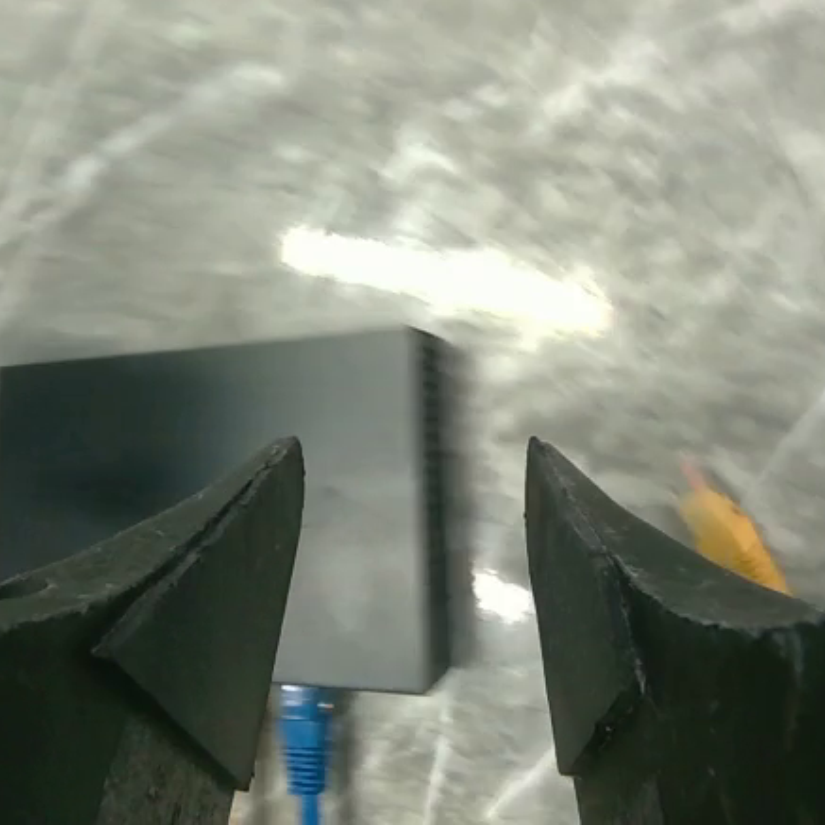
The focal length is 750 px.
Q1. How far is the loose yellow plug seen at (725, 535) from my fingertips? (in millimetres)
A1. 94

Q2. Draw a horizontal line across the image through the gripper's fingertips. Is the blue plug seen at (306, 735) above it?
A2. no

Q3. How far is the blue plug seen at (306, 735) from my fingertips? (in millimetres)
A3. 116

